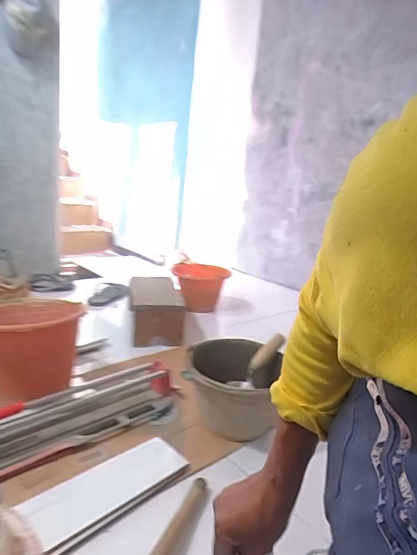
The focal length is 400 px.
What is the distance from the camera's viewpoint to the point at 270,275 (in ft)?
7.40

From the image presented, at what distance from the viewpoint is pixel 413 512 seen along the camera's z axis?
17.6 centimetres

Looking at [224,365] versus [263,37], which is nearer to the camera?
[224,365]

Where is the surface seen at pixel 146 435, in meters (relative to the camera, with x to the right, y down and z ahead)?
(-0.133, 0.342, 0.864)

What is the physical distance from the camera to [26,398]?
91.3 cm

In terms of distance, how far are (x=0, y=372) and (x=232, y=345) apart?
0.52 metres

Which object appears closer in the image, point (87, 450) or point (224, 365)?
point (87, 450)

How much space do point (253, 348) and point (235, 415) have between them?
20.6cm

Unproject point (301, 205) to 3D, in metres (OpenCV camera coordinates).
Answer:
(0.485, -0.376, 2.072)

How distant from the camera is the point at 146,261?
2.67 meters

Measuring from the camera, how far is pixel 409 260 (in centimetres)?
18.4

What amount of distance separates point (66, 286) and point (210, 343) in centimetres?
106.8

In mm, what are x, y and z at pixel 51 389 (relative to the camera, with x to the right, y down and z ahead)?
(-372, 267, 949)

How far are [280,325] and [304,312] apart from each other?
1.31 metres

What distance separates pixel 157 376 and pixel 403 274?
2.773 feet

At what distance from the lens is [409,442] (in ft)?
0.81

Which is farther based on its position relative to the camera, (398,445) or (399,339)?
(398,445)

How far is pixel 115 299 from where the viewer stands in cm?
170.5

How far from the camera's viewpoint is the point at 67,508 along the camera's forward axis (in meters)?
0.67

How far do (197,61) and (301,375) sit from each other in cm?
200.3

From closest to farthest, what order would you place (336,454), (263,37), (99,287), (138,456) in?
(336,454)
(138,456)
(99,287)
(263,37)

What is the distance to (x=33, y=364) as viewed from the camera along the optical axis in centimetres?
89.6

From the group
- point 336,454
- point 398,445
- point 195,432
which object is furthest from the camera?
point 195,432
